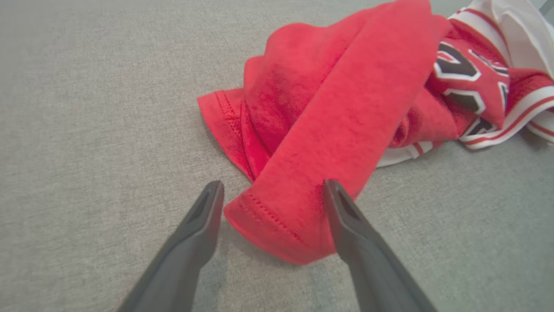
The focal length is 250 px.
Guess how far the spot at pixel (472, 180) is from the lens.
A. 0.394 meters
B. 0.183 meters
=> B.
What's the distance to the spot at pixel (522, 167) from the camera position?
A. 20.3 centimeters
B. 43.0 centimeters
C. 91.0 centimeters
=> A.
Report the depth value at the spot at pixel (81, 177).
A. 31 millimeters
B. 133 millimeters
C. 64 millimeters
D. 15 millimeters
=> B.
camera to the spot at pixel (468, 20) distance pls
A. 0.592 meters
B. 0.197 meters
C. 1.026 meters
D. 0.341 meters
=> B.
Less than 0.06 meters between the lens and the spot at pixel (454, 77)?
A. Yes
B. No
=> B.
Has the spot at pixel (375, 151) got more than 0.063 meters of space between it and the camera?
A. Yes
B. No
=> A.
